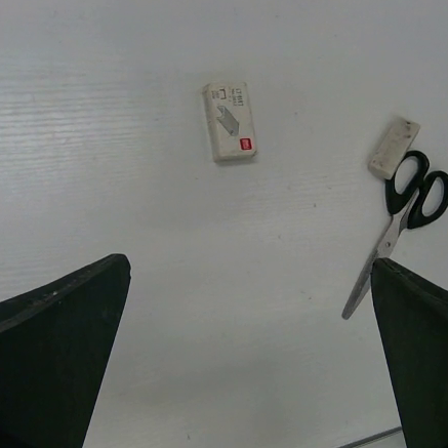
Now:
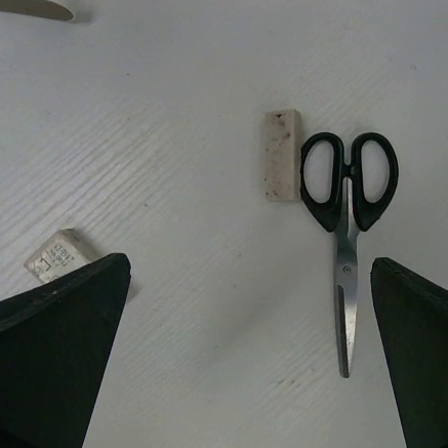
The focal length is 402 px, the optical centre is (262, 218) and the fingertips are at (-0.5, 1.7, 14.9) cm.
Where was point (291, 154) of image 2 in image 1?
[405, 147]
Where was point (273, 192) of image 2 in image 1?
[379, 162]
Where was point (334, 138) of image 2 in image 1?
[424, 160]
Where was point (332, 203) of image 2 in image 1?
[404, 197]
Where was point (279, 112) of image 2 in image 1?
[409, 121]
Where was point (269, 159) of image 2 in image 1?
[387, 143]
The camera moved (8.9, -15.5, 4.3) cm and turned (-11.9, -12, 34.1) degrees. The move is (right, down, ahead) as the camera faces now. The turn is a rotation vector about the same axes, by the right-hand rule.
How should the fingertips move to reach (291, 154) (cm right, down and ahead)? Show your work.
In image 1: (405, 147)
Lens distortion: small
Without the rotation = (405, 147) rotated by (11.9, 12, -34.1) degrees = (415, -60)
Shift in y = -60 − 154 = -214 px
Pixels from centre = -60 − 218 = -278 px
Depth = (focal length × move down − pixels from centre × move ahead) / shift = (402 × (-15.5) − (-278) × 4.3) / (-214) = (-6231 − (-1195.4)) / (-214) = -5035.6 / (-214) = 23.5 cm
Right of the camera = (x − centre x) × depth / focal length = (291 − 262) × 23.5 / 402 = 1.7 cm
Down from the camera = (y − centre y) × depth / focal length = (154 − 218) × 23.5 / 402 = -3.7 cm
From the fingertips = (right, down, depth) − fingertips = (1.7, -3.7, 23.5) − (-0.5, 1.7, 14.9) = (2.2, -5.4, 8.6) cm
Between the fingers? no
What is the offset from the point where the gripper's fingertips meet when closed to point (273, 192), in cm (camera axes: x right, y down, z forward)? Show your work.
In image 1: (379, 162)
Lens distortion: small
Without the rotation = (379, 162) rotated by (11.9, 12, -34.1) degrees = (397, -24)
Shift in y = -24 − 192 = -216 px
Pixels from centre = -24 − 218 = -242 px
Depth = (focal length × move down − pixels from centre × move ahead) / shift = (402 × (-15.5) − (-242) × 4.3) / (-216) = (-6231 − (-1040.6)) / (-216) = -5190.4 / (-216) = 24.0 cm
Right of the camera = (x − centre x) × depth / focal length = (273 − 262) × 24.0 / 402 = 0.7 cm
Down from the camera = (y − centre y) × depth / focal length = (192 − 218) × 24.0 / 402 = -1.6 cm
From the fingertips = (right, down, depth) − fingertips = (0.7, -1.6, 24.0) − (-0.5, 1.7, 14.9) = (1.2, -3.3, 9.1) cm
Between the fingers? no
